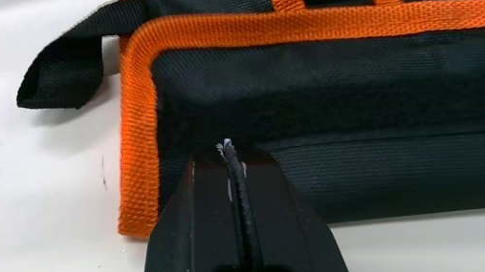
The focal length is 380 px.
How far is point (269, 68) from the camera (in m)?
0.104
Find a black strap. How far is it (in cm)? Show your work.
Location: (64, 77)
Endpoints: (41, 108), (119, 0)
Size in pixels = √((119 − 41)² + (108 − 0)²) = 133 px
Real size ≈ 4.4 cm
Depth = focal length × real size / size in pixels = 380 × 4.4 / 133 = 12.6 cm
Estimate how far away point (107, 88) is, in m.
0.127
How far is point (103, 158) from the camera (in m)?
0.111
